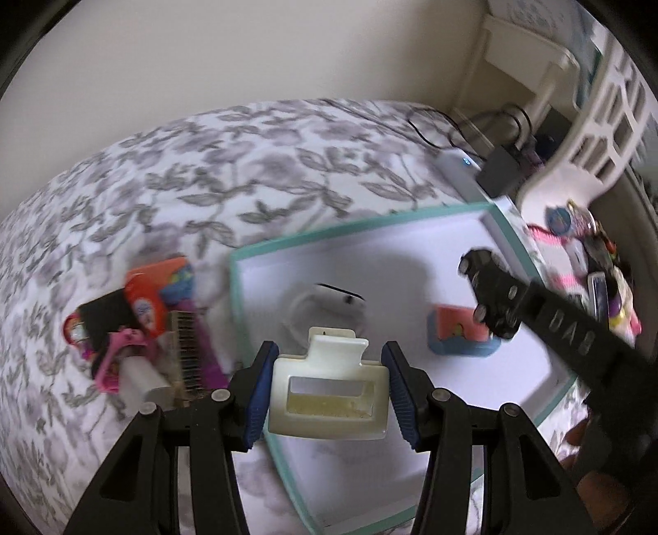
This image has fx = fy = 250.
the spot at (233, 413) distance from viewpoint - 70 mm
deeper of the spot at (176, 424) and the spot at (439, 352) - The spot at (439, 352)
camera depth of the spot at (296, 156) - 280 mm
